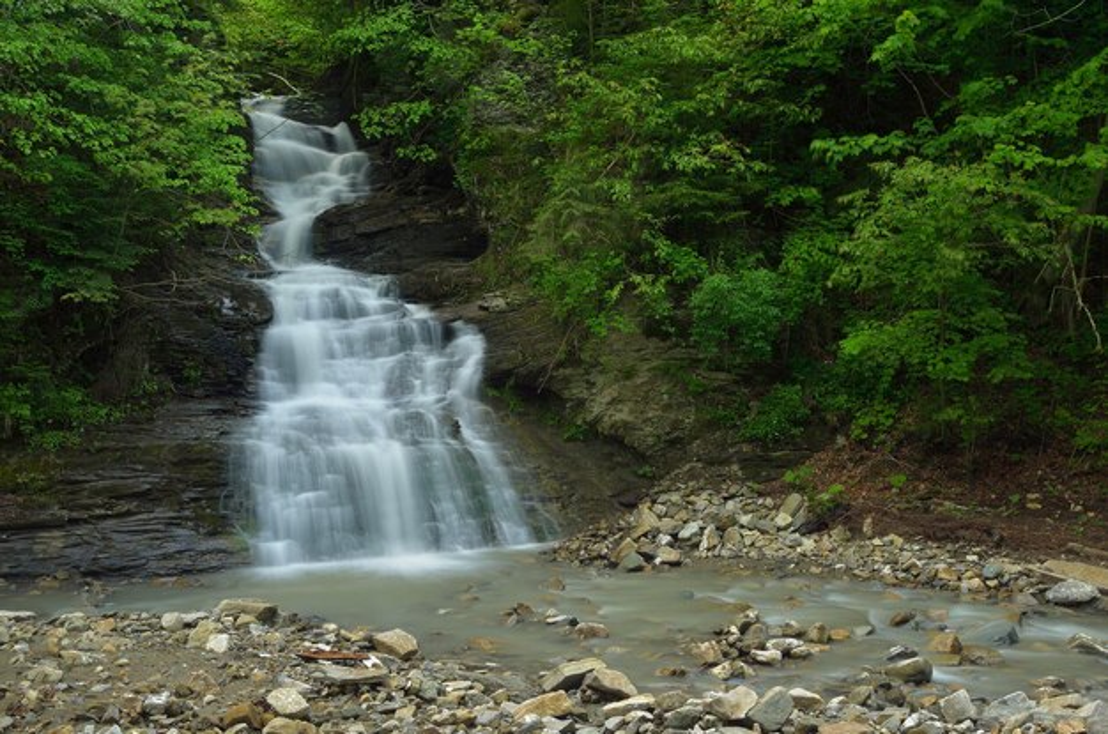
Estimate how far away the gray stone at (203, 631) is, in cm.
676.4
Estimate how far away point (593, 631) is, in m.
7.340
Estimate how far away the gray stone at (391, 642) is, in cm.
660.2
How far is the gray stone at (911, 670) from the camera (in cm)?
590.6
